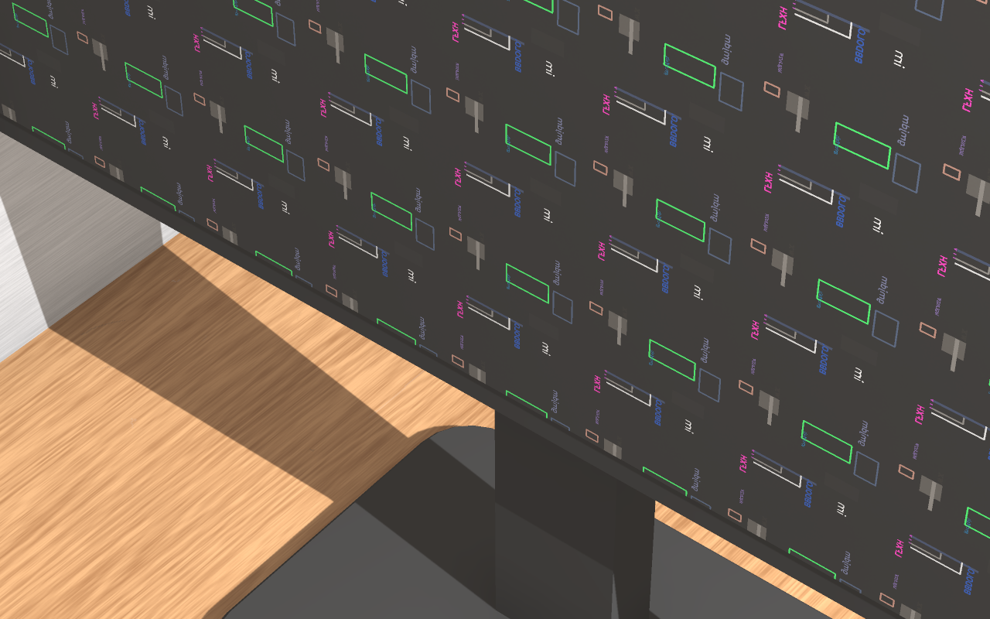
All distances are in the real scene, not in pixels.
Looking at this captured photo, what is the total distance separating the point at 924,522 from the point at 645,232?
0.124 meters

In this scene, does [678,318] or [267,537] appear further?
[267,537]

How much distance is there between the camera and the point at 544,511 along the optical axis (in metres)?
0.943

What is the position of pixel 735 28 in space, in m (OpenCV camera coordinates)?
(0.068, -0.080, 0.728)

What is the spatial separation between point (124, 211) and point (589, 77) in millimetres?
412

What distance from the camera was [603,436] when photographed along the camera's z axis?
0.876 meters

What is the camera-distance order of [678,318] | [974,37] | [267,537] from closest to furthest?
[974,37]
[678,318]
[267,537]

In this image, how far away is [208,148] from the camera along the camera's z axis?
36.84 inches

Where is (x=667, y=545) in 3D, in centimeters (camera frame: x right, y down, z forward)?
(6.9, 9.4, 102.6)

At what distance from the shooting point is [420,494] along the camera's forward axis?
1047 millimetres

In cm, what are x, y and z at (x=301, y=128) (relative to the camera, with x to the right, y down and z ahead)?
(-6.7, -6.3, 89.2)

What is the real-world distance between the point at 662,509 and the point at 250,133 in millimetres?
255

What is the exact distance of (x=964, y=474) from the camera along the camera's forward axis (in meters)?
0.769

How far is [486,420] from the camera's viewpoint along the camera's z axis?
1093 mm

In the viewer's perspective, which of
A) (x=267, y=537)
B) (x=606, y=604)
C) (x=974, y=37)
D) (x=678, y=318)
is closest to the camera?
(x=974, y=37)

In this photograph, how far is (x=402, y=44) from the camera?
830 mm

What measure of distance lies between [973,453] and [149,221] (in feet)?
1.656

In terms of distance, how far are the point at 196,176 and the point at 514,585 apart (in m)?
0.197

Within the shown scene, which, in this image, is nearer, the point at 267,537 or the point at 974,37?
the point at 974,37

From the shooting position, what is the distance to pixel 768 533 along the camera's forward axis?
0.846 metres

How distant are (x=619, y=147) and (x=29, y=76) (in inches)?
11.73

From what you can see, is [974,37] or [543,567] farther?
[543,567]

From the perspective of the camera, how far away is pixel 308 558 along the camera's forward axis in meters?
1.022
